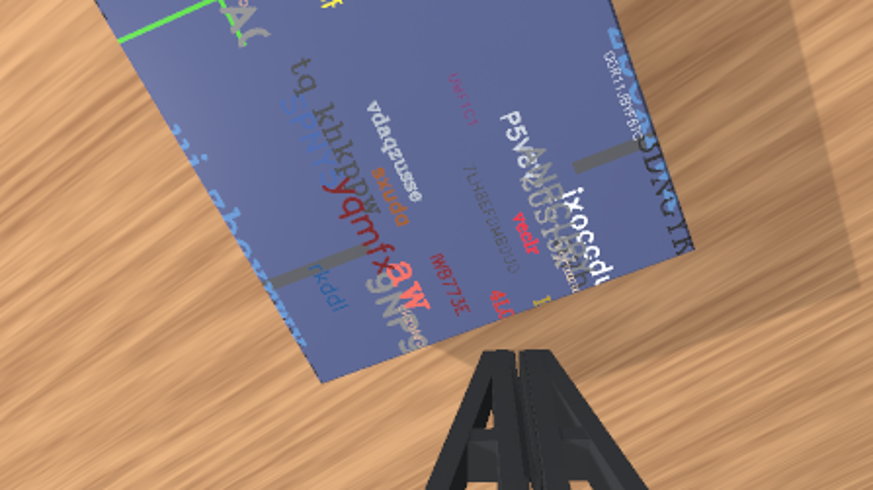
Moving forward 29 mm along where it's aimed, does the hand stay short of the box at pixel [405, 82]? Yes.
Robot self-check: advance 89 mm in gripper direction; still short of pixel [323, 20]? No.
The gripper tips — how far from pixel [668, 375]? 137 mm.
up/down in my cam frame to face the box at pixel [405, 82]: Up.
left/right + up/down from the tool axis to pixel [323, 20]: Left by 40 mm / up by 58 mm.
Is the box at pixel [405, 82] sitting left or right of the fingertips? Left.
